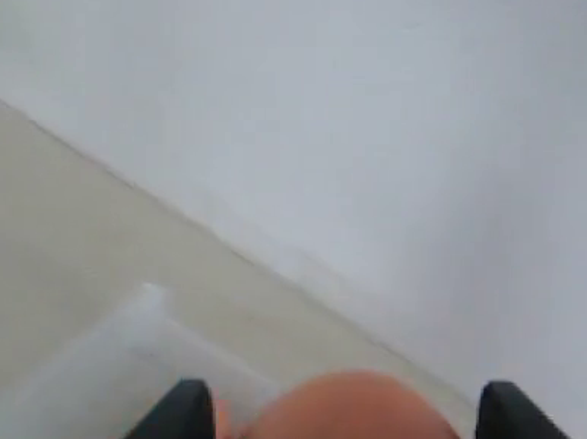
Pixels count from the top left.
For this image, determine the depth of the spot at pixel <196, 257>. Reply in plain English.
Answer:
70.1 cm from the camera.
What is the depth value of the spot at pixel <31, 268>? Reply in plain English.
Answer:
About 66.3 cm.
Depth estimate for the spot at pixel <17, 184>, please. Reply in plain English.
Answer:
74.3 cm.
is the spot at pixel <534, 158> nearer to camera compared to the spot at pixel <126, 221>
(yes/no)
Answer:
yes
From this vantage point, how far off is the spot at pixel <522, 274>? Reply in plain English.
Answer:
The spot at pixel <522, 274> sits about 51.5 cm away.
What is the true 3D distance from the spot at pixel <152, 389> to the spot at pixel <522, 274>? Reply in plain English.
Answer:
About 29.2 cm, straight-line.
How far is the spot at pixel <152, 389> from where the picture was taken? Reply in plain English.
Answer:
About 58.5 cm from the camera.
